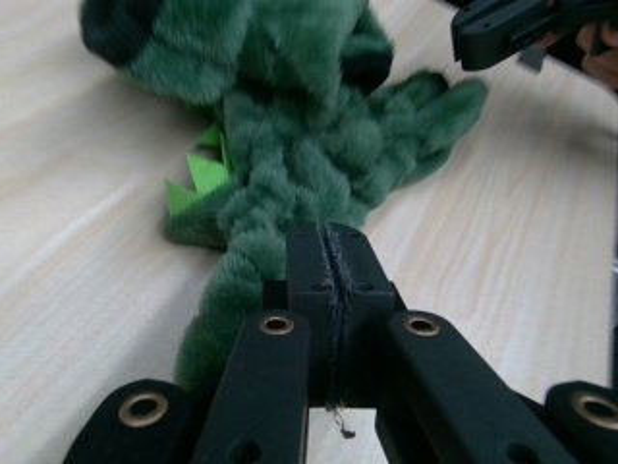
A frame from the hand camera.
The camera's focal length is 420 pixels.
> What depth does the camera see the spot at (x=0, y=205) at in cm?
16 cm
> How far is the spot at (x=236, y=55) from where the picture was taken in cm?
16 cm
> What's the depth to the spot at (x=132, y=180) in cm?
18 cm
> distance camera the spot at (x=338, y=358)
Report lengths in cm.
8 cm
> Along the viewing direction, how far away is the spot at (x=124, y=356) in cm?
14 cm
